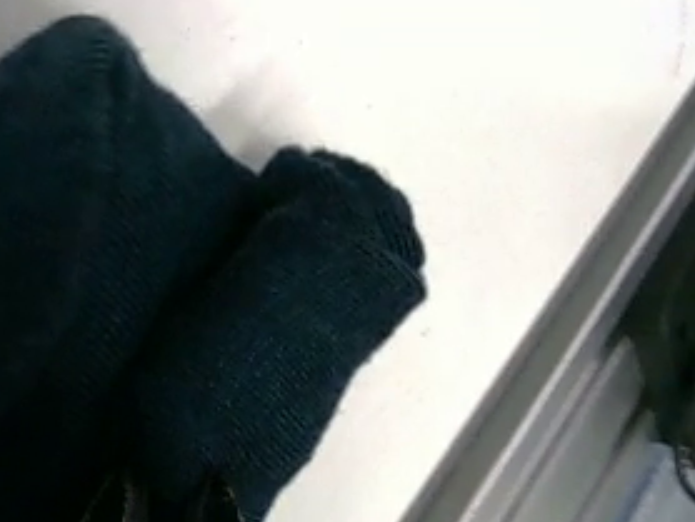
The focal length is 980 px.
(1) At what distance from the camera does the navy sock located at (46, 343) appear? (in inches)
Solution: 4.5 in.
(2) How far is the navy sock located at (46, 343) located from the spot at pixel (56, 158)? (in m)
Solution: 0.023 m.
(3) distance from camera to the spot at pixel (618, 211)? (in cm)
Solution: 28.5 cm.
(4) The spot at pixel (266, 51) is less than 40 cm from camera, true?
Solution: Yes.
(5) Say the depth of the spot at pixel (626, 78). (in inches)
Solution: 11.2 in.
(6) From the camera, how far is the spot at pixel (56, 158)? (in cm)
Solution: 11.8 cm.
